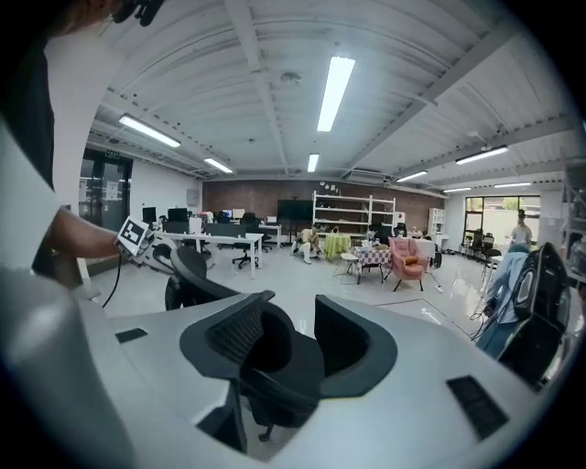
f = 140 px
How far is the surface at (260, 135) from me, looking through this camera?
2.56 meters
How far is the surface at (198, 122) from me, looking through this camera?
1.88 meters
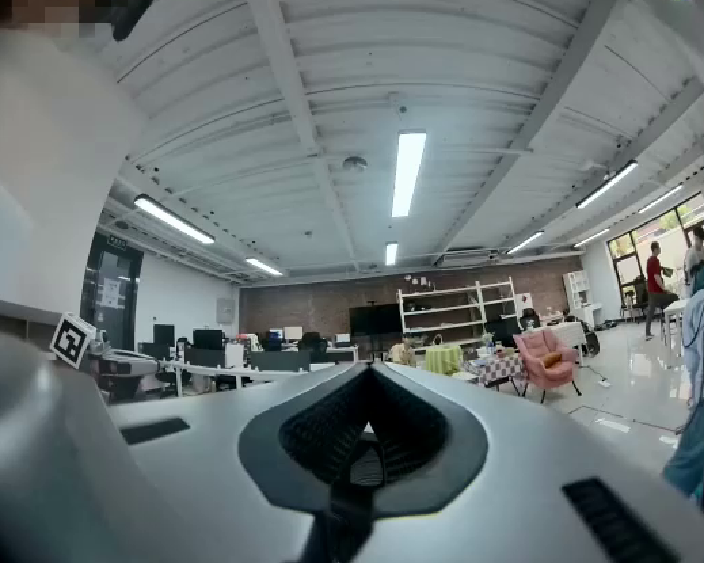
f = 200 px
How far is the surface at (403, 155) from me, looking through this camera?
1.33 meters
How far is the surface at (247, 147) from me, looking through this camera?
1.60 meters
